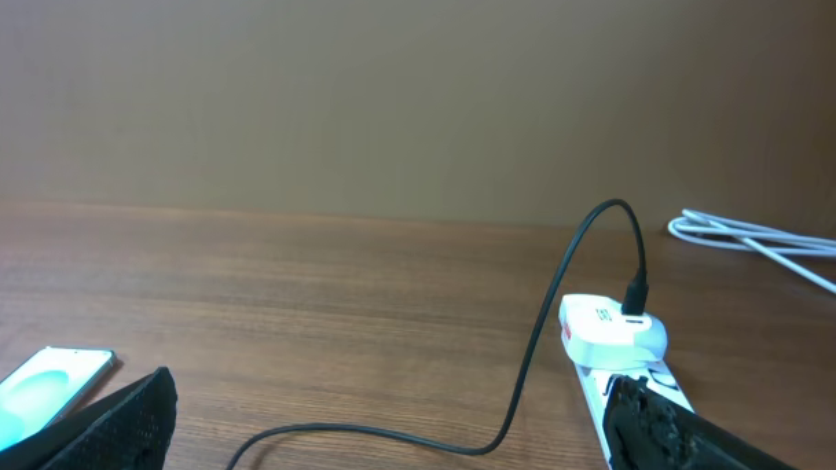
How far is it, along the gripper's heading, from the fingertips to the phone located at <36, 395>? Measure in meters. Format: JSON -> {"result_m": 0.173}
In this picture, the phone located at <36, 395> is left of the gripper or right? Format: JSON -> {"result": "left"}
